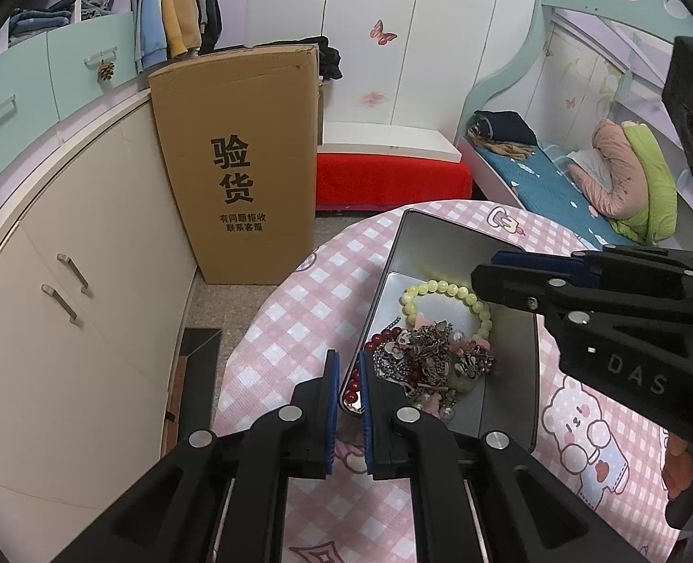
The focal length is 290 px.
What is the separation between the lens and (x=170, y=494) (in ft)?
0.155

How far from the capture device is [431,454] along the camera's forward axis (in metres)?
0.061

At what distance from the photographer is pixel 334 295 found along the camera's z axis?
22.5cm

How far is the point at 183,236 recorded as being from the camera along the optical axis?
900mm

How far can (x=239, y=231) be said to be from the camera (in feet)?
2.975

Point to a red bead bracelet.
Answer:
(383, 335)

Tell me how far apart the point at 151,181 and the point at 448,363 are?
831 mm

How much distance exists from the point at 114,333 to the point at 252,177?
0.555 metres

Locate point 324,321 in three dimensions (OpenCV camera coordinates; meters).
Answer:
(-0.016, 0.029, 0.209)

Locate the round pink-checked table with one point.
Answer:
(303, 300)

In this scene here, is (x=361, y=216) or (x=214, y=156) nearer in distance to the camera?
(x=214, y=156)

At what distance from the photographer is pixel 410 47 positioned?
1016 mm

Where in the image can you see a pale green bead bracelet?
(444, 288)

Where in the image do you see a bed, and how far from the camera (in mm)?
[552, 192], 1014 mm

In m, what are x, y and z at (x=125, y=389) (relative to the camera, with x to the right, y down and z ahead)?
(-0.526, 0.252, 0.505)

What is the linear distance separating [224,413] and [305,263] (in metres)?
0.136

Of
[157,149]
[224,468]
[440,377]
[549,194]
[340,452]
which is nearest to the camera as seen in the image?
[224,468]

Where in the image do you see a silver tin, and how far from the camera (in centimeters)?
(444,239), 20.3 centimeters

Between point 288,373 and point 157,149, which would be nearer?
point 288,373

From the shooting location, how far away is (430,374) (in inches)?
6.81

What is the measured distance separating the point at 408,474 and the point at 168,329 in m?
0.931

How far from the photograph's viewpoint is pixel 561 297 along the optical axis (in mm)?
81

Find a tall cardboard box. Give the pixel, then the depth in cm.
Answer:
[237,173], 74.6 cm
